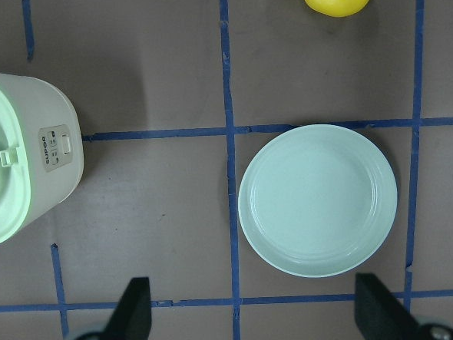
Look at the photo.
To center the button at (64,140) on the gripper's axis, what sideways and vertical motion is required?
Left by 0.19 m, up by 0.05 m.
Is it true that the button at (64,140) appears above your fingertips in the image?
Yes.
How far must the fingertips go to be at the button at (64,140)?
0.31 m.
